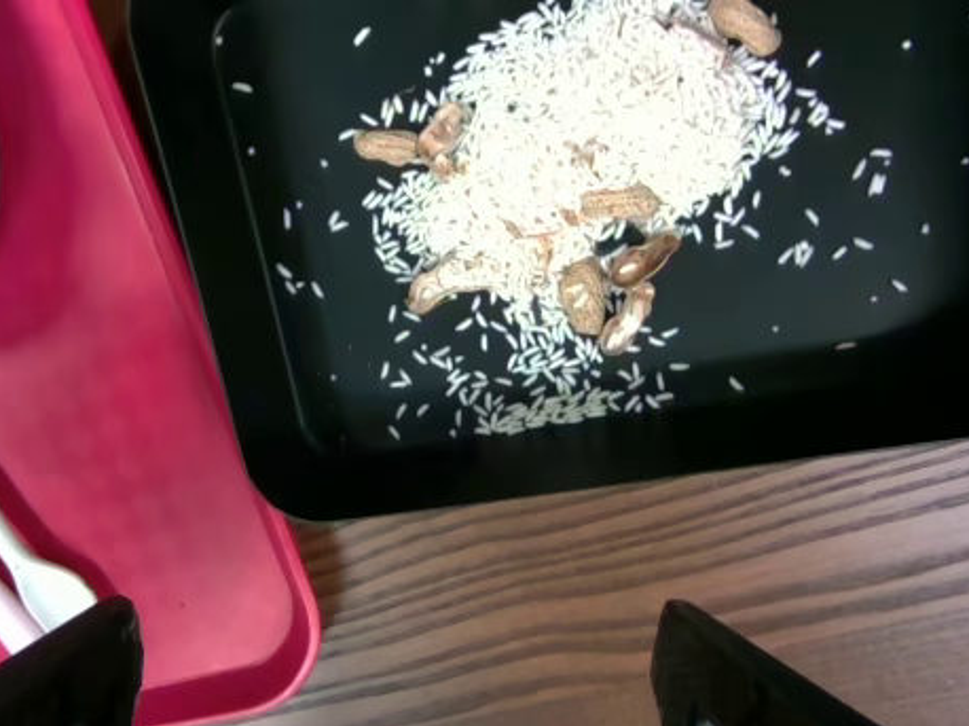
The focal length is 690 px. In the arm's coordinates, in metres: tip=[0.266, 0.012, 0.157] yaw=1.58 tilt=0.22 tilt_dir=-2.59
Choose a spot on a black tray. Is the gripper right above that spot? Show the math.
Black tray: pixel (967, 96)
Where the gripper would land: (447, 368)
Offset right in the picture ~ 0.157 m
Offset up in the picture ~ 0.092 m
Picture right, in the arm's axes = (cos(yaw), sin(yaw)) = (cos(1.58), sin(1.58)) = (-0.009, 1.000)
Picture up, in the arm's axes = (-sin(yaw), cos(yaw)) = (-1.000, -0.009)
Move = offset right * picture right + offset up * picture up = 0.157 * (-0.009, 1.000) + 0.092 * (-1.000, -0.009) = (-0.093, 0.156) m
New position = tip + move = (0.266, 0.012) + (-0.093, 0.156) = (0.173, 0.168) m
Distance to move = sqrt((-0.093)**2 + 0.156**2) = 0.182 m
Lined up (within 0.02 m)? 0.182 >= 0.02, so no
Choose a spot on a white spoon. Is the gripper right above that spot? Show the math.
White spoon: pixel (56, 593)
Where the gripper would land: (447, 368)
Offset right in the picture ~ -0.166 m
Offset up in the picture ~ -0.103 m
Picture right, in the arm's axes = (cos(yaw), sin(yaw)) = (cos(1.58), sin(1.58)) = (-0.009, 1.000)
Picture up, in the arm's axes = (-sin(yaw), cos(yaw)) = (-1.000, -0.009)
Move = offset right * picture right + offset up * picture up = -0.166 * (-0.009, 1.000) + (-0.103) * (-1.000, -0.009) = (0.104, -0.165) m
New position = tip + move = (0.266, 0.012) + (0.104, -0.165) = (0.370, -0.153) m
Distance to move = sqrt(0.104**2 + (-0.165)**2) = 0.195 m
Lined up (within 0.02 m)? 0.195 >= 0.02, so no
